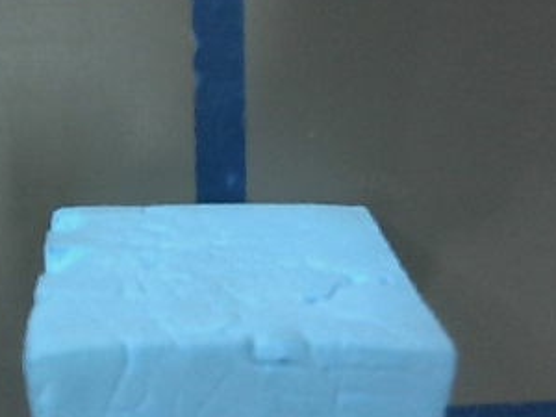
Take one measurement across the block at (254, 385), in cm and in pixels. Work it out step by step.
True span: about 5.8 cm
Endpoints: (28, 385), (449, 385)
Apparent span = 449 - 28 = 421 px
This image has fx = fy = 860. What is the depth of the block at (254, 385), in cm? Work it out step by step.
Distance = focal length * true span / apparent span = 860 * 5.8 / 421 = 11.8 cm
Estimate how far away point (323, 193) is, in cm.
17.2
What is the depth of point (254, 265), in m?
0.14
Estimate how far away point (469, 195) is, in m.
0.17
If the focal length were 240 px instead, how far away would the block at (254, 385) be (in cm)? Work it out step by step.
Distance = focal length * true span / apparent span = 240 * 5.8 / 421 = 3.3 cm
